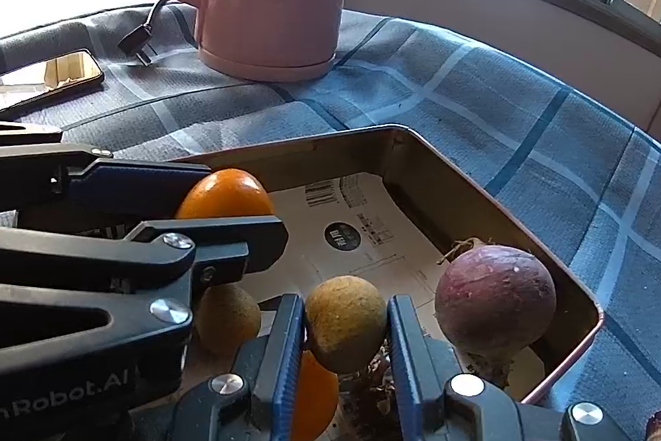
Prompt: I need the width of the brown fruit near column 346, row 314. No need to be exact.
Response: 2 cm

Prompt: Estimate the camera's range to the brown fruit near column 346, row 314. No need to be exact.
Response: 11 cm

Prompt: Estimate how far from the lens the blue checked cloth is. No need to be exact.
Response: 18 cm

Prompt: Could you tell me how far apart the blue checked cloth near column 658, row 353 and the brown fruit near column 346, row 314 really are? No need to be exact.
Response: 21 cm

